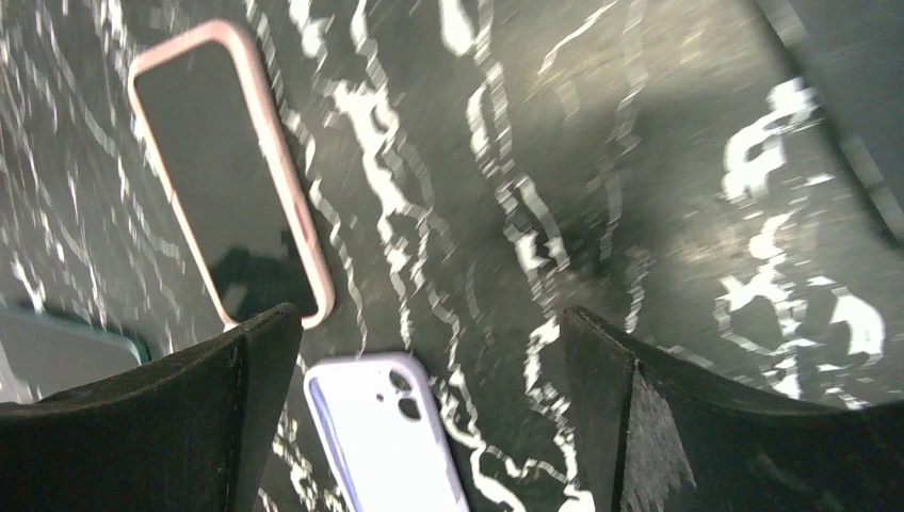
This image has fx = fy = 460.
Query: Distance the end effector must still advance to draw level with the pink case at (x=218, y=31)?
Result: 13.6 centimetres.
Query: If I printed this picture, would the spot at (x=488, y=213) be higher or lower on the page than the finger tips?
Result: Higher.
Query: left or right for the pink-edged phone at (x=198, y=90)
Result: Left.
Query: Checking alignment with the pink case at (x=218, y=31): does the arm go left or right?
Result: Left.
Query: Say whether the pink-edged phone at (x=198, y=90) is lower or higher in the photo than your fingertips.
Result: Higher.
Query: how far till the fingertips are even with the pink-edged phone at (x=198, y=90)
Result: 12.6 centimetres.
